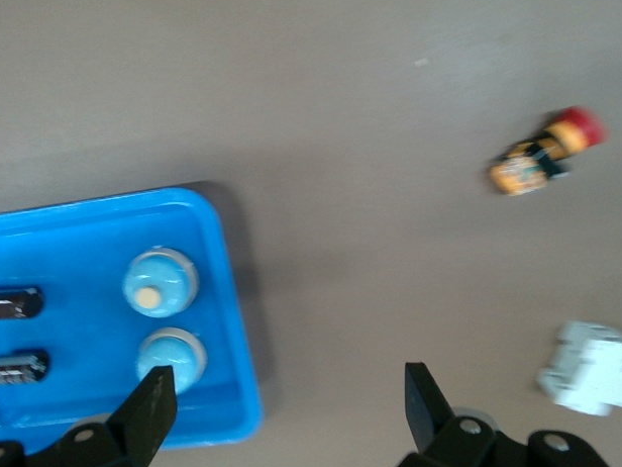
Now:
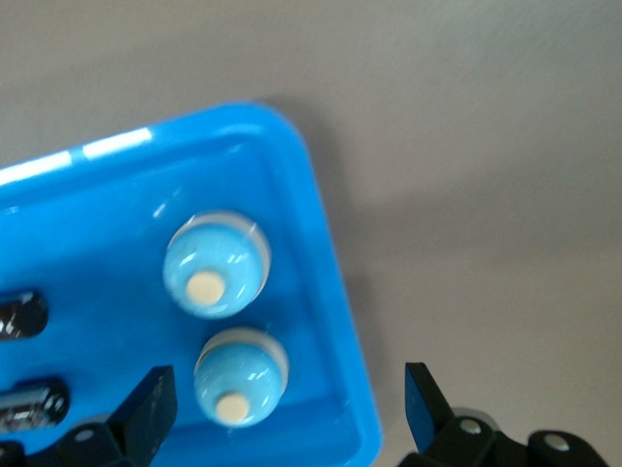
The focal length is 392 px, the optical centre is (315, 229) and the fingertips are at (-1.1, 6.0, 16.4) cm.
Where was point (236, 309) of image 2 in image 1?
[169, 314]
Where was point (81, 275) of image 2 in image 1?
[69, 280]
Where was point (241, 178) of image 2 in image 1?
[182, 230]
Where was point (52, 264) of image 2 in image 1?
[50, 271]
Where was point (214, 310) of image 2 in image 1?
[154, 312]
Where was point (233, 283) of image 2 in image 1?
[168, 297]
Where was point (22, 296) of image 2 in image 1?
[27, 290]
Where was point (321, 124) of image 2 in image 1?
[236, 201]
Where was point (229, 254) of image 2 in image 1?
[167, 278]
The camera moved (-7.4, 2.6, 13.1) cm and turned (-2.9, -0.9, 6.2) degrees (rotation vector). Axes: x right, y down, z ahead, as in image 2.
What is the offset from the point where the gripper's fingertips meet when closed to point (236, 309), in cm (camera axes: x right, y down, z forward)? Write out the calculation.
Match in image 1: (169, 314)
Lens distortion: small
With the camera's turn undone = (169, 314) rotated by (2.9, 0.9, -6.2) degrees = (186, 308)
Parallax in x = 186 - 236 = -50 px
Pixels from centre = 186 - 315 = -129 px
Depth = (focal length * move right - pixels from centre * move ahead) / parallax = (392 * (-7.4) - (-129) * 13.1) / (-50) = (-2900.8 - (-1689.9)) / (-50) = -1210.9 / (-50) = 24.2 cm
Right of the camera = (x - centre x) * depth / focal length = (236 - 315) * 24.2 / 392 = -4.9 cm
Down from the camera = (y - centre y) * depth / focal length = (309 - 229) * 24.2 / 392 = 4.9 cm
From the fingertips = (right, down, depth) - fingertips = (-4.9, 4.9, 24.2) - (-1.1, 6.0, 16.4) = (-3.8, -1.1, 7.8) cm
If I closed now, would that point be between the fingertips? no
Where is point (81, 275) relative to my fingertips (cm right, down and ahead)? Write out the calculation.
Match in image 1: (69, 280)
Lens distortion: small, but the point shifts too little to triangulate reliably
Depth by eye ~ 26.2 cm
Right of the camera ~ -15.8 cm
Down from the camera ~ 3.1 cm
From the fingertips = (right, down, depth) - fingertips = (-15.8, 3.1, 26.2) - (-1.1, 6.0, 16.4) = (-14.7, -2.9, 9.8) cm
If I closed now, would that point be between the fingertips? no
